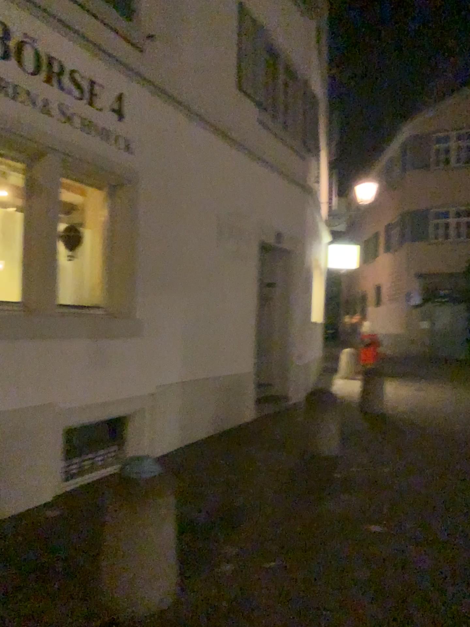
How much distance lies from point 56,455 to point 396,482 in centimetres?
293

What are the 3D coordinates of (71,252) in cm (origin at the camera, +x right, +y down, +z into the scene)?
(-142, -47, 456)

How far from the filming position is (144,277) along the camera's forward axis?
4887 mm

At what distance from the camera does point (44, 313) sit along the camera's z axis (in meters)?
4.05

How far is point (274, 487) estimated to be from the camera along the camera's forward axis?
440 centimetres

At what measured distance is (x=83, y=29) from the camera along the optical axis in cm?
415

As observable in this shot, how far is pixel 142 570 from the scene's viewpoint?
8.32 ft

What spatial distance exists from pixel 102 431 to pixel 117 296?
1.20 metres

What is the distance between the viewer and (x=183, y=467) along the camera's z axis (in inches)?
190

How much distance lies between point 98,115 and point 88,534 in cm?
318

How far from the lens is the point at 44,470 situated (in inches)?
153

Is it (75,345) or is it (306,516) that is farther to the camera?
(75,345)

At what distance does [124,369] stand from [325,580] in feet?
8.27

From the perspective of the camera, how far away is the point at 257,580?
2908mm

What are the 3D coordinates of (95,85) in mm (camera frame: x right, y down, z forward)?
(-1131, -1803, 4289)

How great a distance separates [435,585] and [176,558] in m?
1.47

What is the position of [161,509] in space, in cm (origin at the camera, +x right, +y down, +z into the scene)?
(-36, 102, 263)

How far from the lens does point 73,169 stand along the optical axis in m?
4.20

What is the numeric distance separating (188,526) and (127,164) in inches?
119
